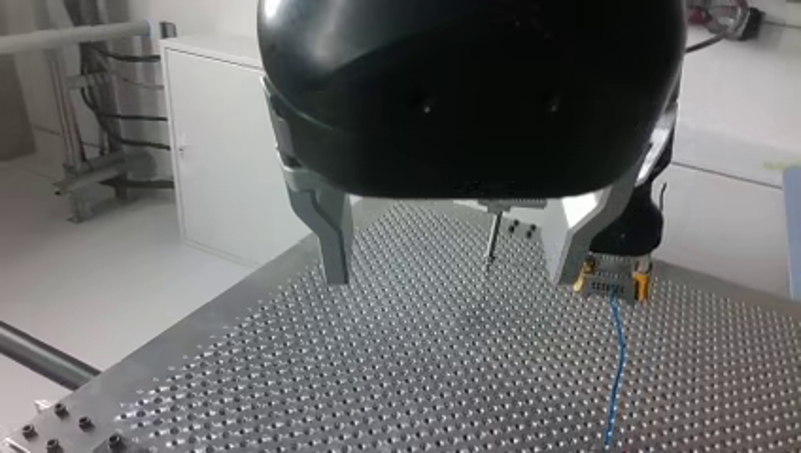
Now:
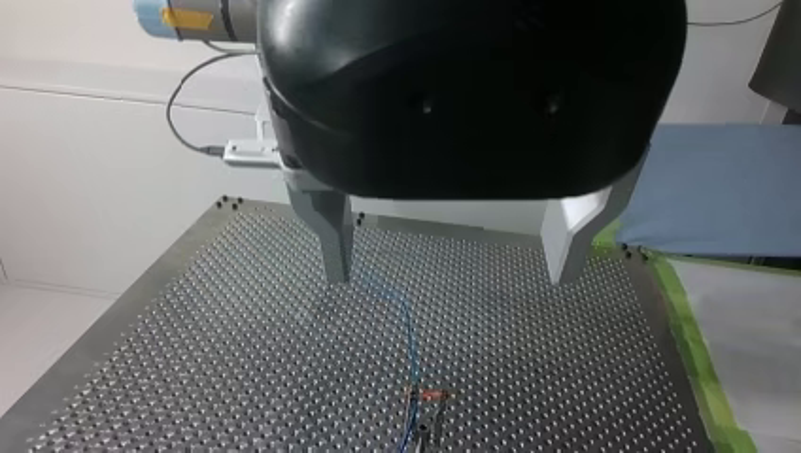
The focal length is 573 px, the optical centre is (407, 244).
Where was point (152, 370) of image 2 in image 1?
[278, 347]
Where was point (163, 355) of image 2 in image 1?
[294, 333]
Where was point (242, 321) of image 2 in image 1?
[383, 315]
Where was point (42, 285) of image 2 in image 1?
[211, 250]
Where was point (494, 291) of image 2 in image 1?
[691, 346]
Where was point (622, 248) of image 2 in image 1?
out of view
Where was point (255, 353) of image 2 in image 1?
[390, 354]
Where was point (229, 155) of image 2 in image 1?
hidden
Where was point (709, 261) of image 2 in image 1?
out of view
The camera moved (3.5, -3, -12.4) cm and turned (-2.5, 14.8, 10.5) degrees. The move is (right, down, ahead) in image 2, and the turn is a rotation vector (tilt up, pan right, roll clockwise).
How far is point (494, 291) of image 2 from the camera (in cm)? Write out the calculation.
Match in image 1: (691, 346)
Lens distortion: small
With the camera's turn undone = (691, 346) rotated by (2.5, -14.8, -10.5) degrees = (534, 277)
Shift in x = 534 - 494 = 40 px
Pixels from centre = 534 - 407 = 127 px
Depth = (focal length * move right - pixels from centre * move ahead) / shift = (573 * 3.5 - 127 * (-12.4)) / 40 = (2005.5 - (-1574.8)) / 40 = 3580.3 / 40 = 89.5 cm
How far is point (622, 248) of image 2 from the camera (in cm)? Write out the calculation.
Match in image 1: out of view, so can't triangulate
Depth ≈ 106.9 cm
